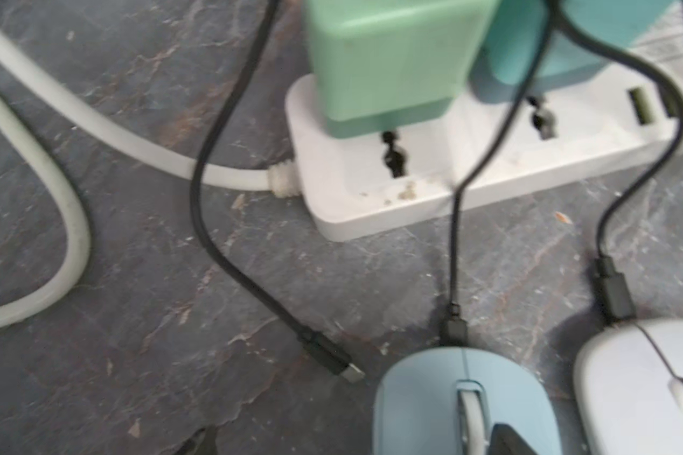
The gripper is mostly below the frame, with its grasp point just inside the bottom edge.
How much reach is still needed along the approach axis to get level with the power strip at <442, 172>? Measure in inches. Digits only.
2.0
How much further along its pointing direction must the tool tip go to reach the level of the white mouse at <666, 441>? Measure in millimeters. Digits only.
11
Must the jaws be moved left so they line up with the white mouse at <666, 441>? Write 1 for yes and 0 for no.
0
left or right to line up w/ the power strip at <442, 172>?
right
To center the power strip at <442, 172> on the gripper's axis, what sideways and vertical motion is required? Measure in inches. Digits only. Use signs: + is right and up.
1.2, 2.2
